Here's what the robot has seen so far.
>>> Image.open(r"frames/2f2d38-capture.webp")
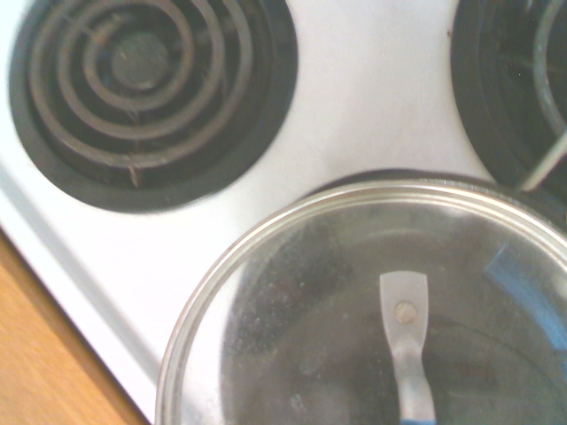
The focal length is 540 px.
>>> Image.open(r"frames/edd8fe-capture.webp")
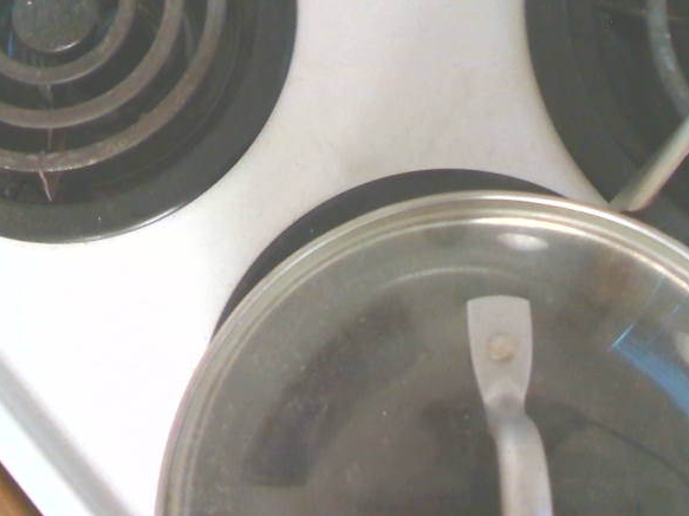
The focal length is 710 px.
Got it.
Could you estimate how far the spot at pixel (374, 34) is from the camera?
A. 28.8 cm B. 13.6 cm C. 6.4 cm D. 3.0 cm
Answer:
A
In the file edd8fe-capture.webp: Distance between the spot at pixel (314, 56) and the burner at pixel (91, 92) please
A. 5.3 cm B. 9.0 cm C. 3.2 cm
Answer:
B
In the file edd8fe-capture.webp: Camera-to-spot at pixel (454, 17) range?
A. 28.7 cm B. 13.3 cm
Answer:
A
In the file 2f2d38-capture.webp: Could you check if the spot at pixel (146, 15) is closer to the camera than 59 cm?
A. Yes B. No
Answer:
A
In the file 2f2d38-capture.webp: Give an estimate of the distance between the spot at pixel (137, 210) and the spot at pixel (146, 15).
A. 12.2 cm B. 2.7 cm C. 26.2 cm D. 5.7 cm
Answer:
A
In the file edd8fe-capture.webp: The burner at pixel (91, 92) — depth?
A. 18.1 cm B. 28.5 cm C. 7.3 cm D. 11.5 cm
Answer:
B
